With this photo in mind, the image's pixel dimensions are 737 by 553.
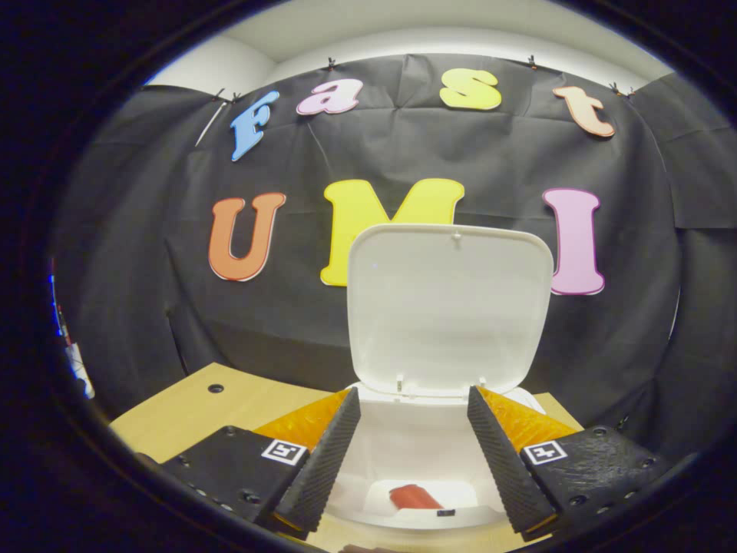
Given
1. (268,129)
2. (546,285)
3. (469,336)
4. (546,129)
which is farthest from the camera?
(268,129)

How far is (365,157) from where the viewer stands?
0.59m

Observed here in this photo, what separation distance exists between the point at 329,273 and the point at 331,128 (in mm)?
498

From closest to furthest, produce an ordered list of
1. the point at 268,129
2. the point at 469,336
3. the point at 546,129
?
the point at 469,336 < the point at 546,129 < the point at 268,129

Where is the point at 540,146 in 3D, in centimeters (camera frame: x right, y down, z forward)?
(43.1, -41.3, 44.5)

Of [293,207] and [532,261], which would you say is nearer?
[532,261]

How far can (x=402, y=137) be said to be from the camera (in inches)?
22.08

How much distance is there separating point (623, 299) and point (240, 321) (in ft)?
3.74

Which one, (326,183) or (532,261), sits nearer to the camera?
(532,261)

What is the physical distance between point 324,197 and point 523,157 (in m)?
0.54

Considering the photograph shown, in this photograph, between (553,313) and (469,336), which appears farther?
(553,313)

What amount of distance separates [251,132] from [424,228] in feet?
2.94

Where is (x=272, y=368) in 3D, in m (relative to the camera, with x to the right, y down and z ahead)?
(-0.317, 0.318, 0.686)

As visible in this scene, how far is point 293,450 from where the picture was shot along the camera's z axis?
0.217 ft

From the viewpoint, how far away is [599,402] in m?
0.39

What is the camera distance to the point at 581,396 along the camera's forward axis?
43.5 cm

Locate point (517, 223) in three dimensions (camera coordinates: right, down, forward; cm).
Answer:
(34.2, -14.8, 48.4)

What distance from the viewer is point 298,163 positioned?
0.65m

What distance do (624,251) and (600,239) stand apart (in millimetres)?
112

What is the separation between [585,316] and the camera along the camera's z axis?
0.43m

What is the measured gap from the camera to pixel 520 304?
0.20 m

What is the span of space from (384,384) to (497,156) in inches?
24.65

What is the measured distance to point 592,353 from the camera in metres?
0.43
